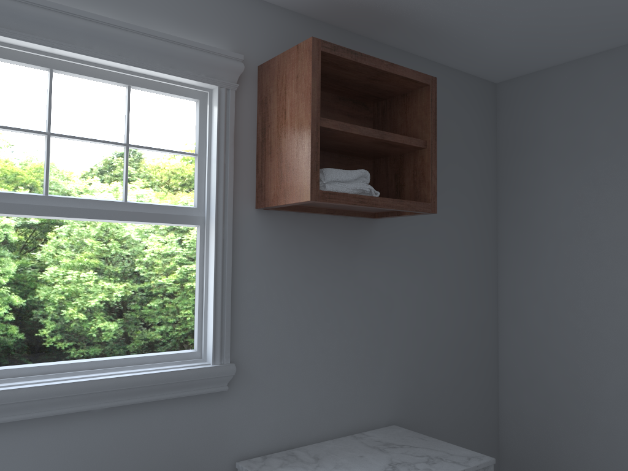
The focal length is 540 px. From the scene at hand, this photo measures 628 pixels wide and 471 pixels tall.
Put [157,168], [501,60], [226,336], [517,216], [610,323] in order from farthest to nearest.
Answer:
[157,168] > [517,216] > [501,60] > [610,323] > [226,336]

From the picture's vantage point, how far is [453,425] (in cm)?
278

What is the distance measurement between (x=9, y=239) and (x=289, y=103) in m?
12.7

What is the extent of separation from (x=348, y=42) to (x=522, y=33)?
31.0 inches

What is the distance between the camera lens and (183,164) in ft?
48.1

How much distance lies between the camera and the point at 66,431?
167 centimetres

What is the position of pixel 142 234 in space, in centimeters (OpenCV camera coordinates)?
(-435, -2, 1381)

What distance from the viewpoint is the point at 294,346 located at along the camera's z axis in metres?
2.20

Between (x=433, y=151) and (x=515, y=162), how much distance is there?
999mm

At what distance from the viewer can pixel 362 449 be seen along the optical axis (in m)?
2.16

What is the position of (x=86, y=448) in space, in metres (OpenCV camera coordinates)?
(-0.71, 0.67, 1.71)

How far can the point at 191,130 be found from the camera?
15.0 metres

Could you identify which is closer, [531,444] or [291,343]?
[291,343]

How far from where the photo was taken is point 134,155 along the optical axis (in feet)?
46.8

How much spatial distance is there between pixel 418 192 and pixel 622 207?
105 centimetres

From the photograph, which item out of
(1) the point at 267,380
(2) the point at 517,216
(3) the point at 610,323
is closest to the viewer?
(1) the point at 267,380

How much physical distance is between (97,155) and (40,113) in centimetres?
165

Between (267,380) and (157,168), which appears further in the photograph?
(157,168)

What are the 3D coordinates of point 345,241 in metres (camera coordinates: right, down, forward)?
(0.14, 0.03, 2.39)

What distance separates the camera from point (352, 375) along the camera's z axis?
2.38m

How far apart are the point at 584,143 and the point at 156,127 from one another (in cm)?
1343

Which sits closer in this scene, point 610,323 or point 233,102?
point 233,102

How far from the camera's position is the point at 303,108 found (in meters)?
1.89
